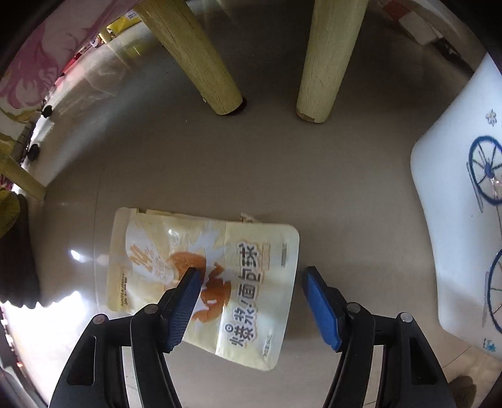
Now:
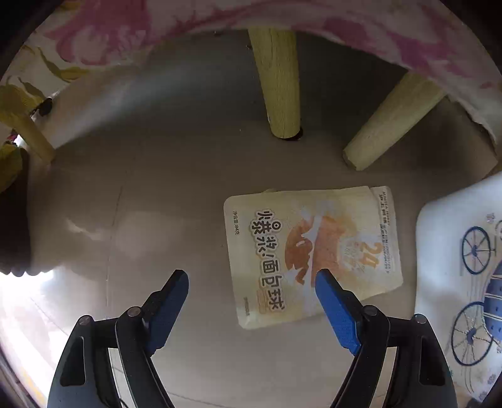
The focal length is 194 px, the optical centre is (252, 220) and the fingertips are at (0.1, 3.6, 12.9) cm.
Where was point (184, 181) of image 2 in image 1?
[143, 190]
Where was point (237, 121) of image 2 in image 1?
[181, 114]
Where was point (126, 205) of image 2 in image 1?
[102, 227]
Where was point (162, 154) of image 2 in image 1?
[123, 170]
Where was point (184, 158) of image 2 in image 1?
[139, 167]
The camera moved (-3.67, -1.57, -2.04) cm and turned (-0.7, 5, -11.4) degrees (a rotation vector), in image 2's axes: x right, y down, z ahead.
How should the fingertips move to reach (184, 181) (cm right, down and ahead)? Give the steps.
Same point in image 1: (143, 190)
Lens distortion: too large to triangulate
Depth ~ 14.0 cm
Right of the camera ~ -5.2 cm
Down from the camera ~ -3.0 cm
Offset = (right, down, depth) - fingertips = (-5.2, -3.0, 14.0) - (0.1, 3.6, 12.9) = (-5.3, -6.6, 1.1) cm
Between the fingers? no
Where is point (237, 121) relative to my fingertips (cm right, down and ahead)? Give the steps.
Same point in image 1: (181, 114)
Lens distortion: too large to triangulate
Depth ~ 14.7 cm
Right of the camera ~ -1.3 cm
Down from the camera ~ -8.3 cm
Offset = (right, down, depth) - fingertips = (-1.3, -8.3, 14.7) - (0.1, 3.6, 12.9) = (-1.4, -11.9, 1.8) cm
Between the fingers? no
